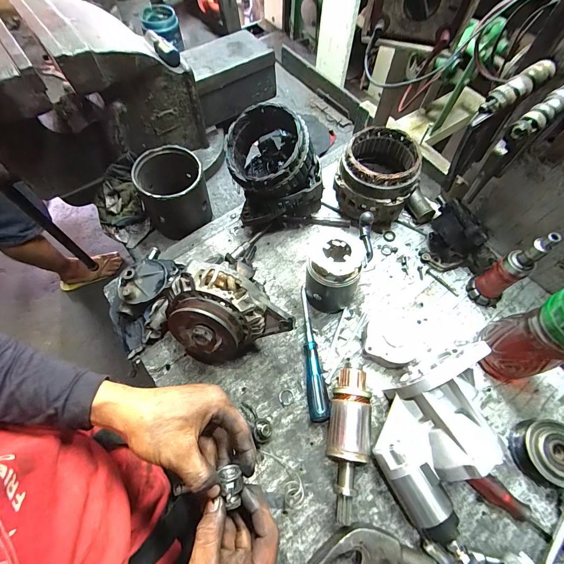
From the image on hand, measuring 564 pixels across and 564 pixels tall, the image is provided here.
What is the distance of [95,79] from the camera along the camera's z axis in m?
0.406

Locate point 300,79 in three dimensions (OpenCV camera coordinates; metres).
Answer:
(0.045, -0.508, 0.759)

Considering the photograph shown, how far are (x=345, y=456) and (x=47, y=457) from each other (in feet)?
0.984

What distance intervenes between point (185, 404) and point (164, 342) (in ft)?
0.635

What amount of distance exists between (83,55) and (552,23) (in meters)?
0.540

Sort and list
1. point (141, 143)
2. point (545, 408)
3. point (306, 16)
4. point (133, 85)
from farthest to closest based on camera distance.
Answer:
1. point (306, 16)
2. point (141, 143)
3. point (133, 85)
4. point (545, 408)

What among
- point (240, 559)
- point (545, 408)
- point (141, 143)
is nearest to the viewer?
point (240, 559)

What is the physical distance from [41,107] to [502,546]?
0.787 m

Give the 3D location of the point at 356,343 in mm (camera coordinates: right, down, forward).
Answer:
(114, 94, 463)

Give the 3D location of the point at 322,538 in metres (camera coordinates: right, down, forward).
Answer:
(0.048, 0.305, 0.360)

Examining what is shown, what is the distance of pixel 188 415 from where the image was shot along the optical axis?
288 mm

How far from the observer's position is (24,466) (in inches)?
9.69

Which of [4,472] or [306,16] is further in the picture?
[306,16]

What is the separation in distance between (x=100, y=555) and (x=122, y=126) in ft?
1.823

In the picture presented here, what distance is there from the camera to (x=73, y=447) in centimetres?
31.6

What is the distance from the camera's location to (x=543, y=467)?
36.3 cm

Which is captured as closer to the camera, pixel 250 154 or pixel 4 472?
pixel 4 472

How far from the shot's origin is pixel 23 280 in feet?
4.831

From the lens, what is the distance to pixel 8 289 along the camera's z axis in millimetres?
1463

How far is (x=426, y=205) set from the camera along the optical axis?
0.540m

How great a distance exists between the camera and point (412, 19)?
0.373 metres

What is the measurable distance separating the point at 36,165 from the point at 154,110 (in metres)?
0.216

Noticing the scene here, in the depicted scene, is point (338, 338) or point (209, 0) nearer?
point (338, 338)
